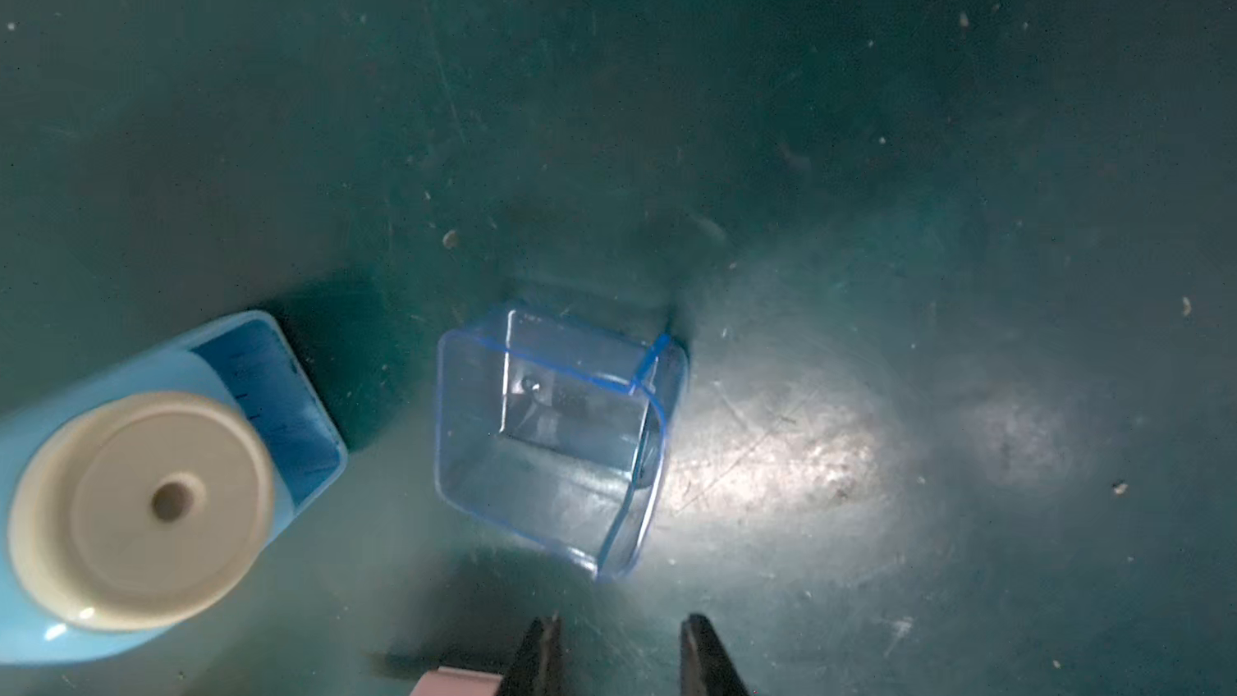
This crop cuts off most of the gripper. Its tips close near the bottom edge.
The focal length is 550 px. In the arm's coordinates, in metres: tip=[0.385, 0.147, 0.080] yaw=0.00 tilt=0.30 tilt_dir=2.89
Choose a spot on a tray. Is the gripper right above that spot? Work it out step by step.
Tray: at (553, 442)
Spot straight below the gripper: (670, 439)
Offset right in the picture ≈ -0.036 m
Offset up in the picture ≈ -0.009 m
Picture right, in the arm's axes = (cos(yaw), sin(yaw)) = (cos(0.00), sin(0.00)) = (1.000, 0.000)
Picture up, in the arm's axes = (-sin(yaw), cos(yaw)) = (0.000, 1.000)
Move = offset right × picture right + offset up × picture up = -0.036 × (1.000, 0.000) + (-0.009) × (0.000, 1.000) = (-0.036, -0.009) m
Target = tip + move = (0.385, 0.147) + (-0.036, -0.009) = (0.349, 0.138) m
Distance to move = √((-0.036)² + (-0.009)²) = 0.037 m
Lined up (within 0.02 m)? 0.037 ≥ 0.02, so no
